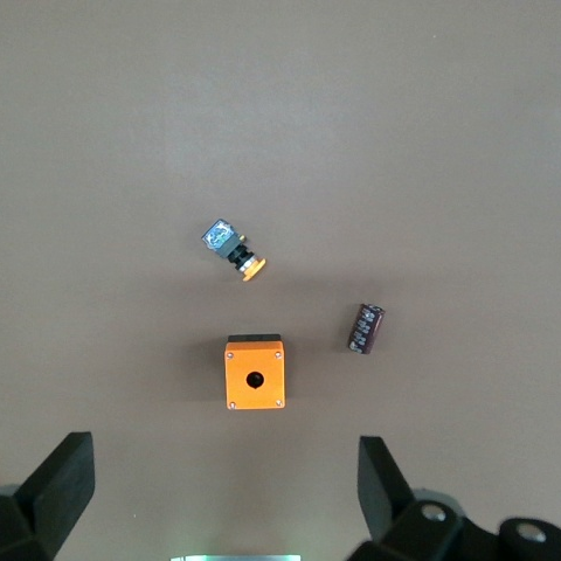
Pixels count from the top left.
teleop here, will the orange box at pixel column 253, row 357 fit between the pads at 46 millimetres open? Nope.
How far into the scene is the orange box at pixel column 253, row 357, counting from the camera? 552 millimetres.
